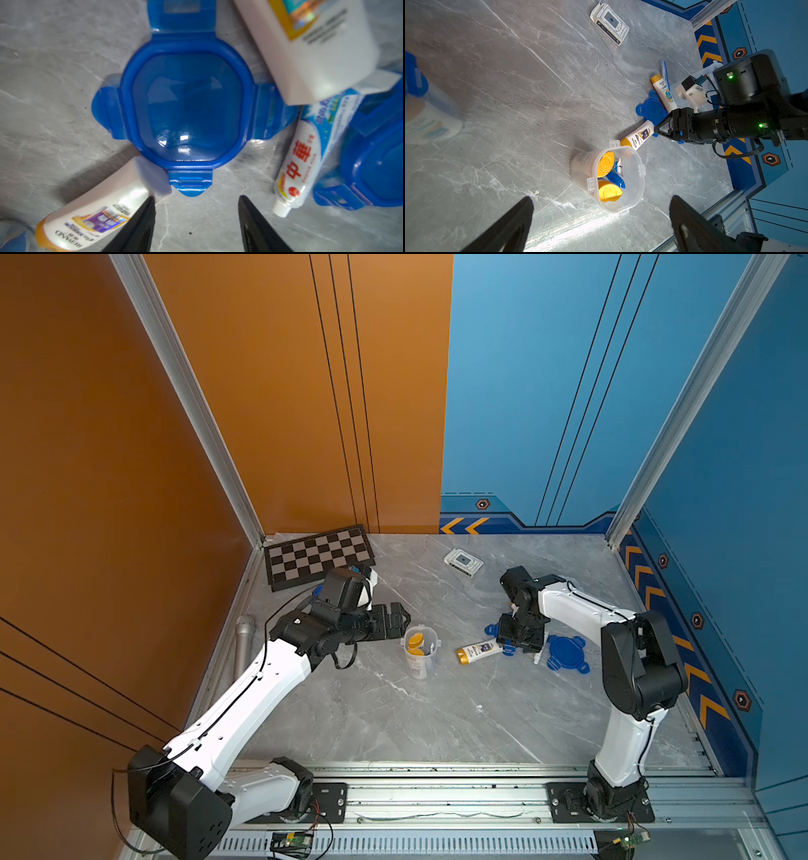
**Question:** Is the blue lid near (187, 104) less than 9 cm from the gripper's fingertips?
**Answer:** Yes

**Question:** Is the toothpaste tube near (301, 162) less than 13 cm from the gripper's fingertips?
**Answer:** Yes

